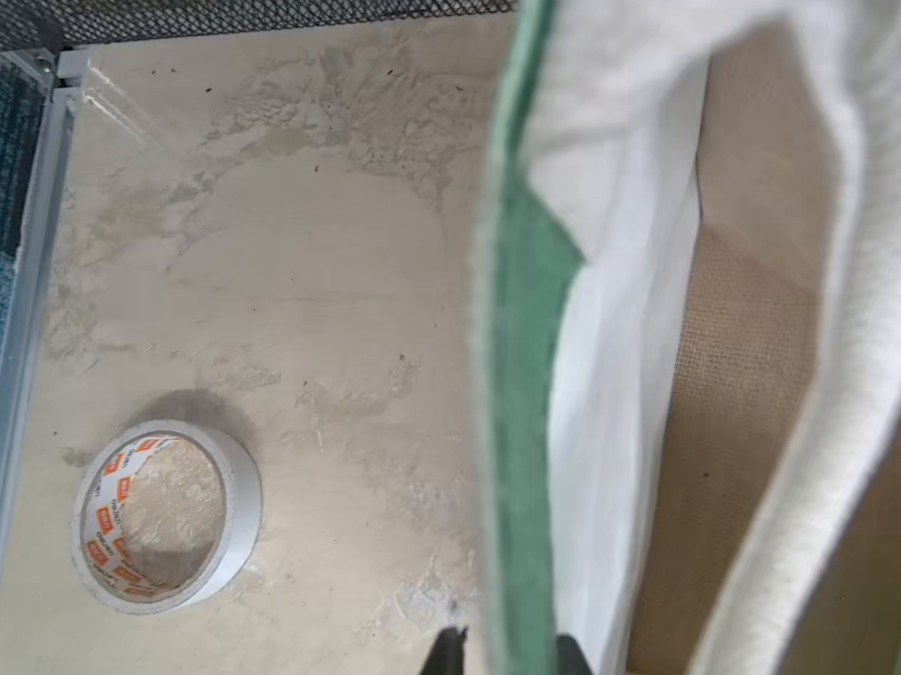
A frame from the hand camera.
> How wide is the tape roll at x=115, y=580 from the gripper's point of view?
Something like 9.6 cm.
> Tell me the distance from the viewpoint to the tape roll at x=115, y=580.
Roughly 26.2 cm.
